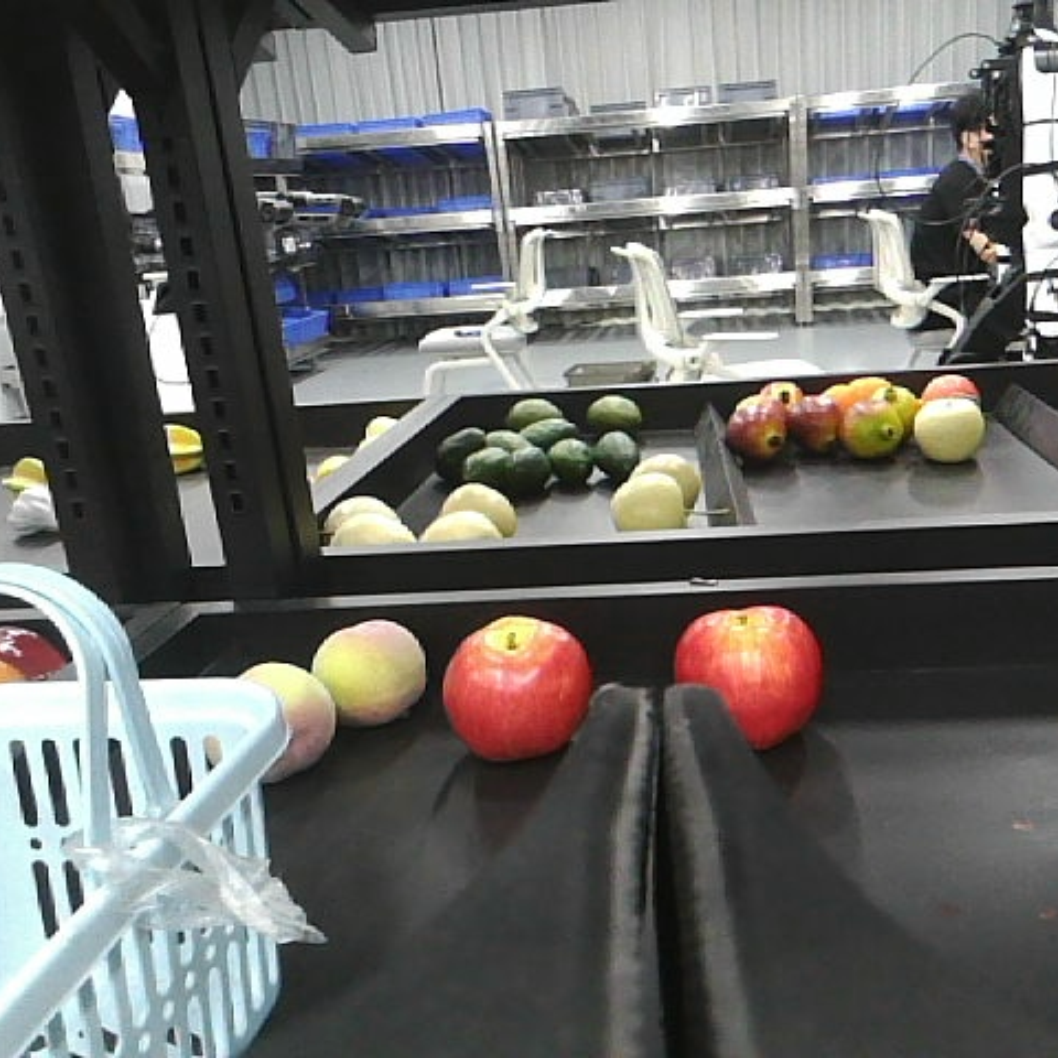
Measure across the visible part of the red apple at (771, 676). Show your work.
Actual size ≈ 9.5 cm
Opposite edges: (702, 617), (812, 712)
Size in pixels = √((812 - 702)² + (712 - 617)²) = 145 px
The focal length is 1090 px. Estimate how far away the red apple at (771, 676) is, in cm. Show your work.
Distance from the camera = focal length × actual size / size in pixels = 1090 × 9.5 / 145 = 71.4 cm
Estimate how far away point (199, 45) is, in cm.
78.9
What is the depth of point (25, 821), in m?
0.541
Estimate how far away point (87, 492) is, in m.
0.869
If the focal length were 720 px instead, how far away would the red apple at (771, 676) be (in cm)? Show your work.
Distance from the camera = focal length × actual size / size in pixels = 720 × 9.5 / 145 = 47.2 cm
